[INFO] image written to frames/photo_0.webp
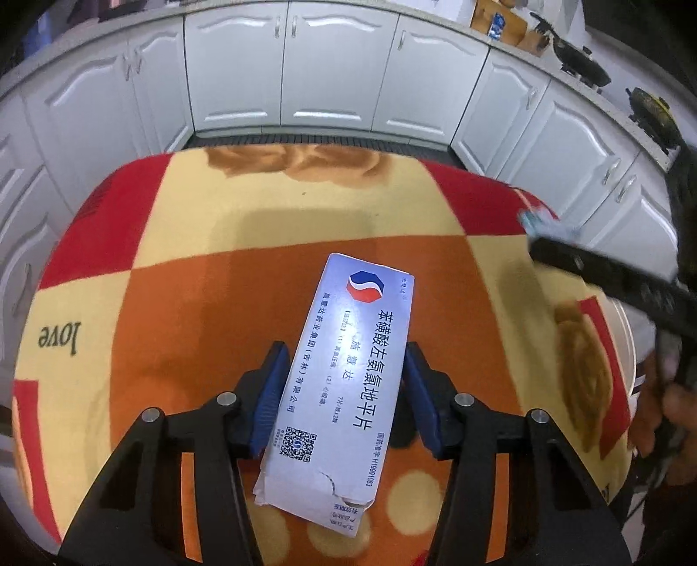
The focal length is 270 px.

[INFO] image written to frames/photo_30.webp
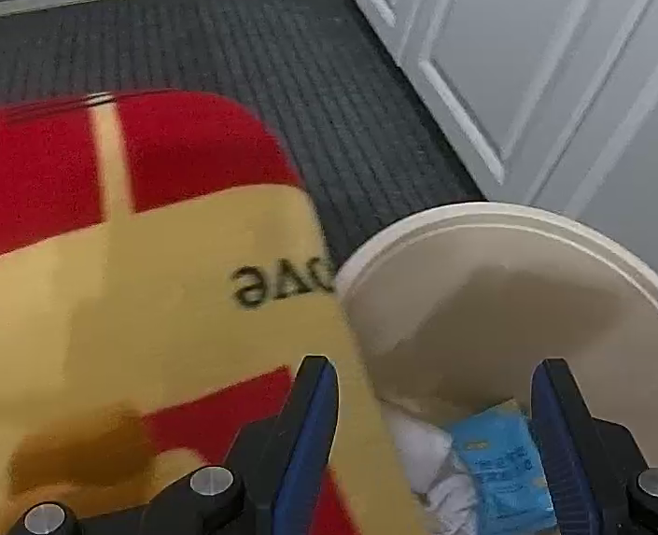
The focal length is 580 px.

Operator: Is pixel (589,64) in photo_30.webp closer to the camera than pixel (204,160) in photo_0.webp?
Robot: no
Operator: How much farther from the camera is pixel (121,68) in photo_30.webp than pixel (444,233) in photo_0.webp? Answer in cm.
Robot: 86.6 centimetres
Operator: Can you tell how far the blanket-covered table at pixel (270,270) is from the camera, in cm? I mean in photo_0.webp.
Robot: 15.9 centimetres
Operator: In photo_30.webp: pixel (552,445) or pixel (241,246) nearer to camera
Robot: pixel (552,445)
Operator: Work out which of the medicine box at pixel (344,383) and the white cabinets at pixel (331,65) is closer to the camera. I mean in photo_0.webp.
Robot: the medicine box
